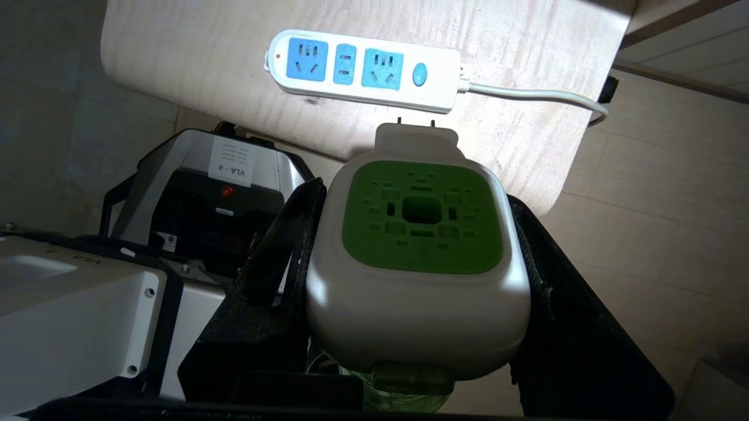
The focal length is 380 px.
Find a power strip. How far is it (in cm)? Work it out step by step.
Location: (366, 70)
Opposite edges: (266, 57), (458, 82)
Apparent size = √((458 − 266)² + (82 − 57)²) = 194 px
Physical size ≈ 17.8 cm
Depth = focal length × physical size ÷ apparent size = 380 × 17.8 ÷ 194 = 34.9 cm
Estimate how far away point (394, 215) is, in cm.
9.2
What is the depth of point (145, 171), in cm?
80.6
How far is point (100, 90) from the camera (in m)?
1.012
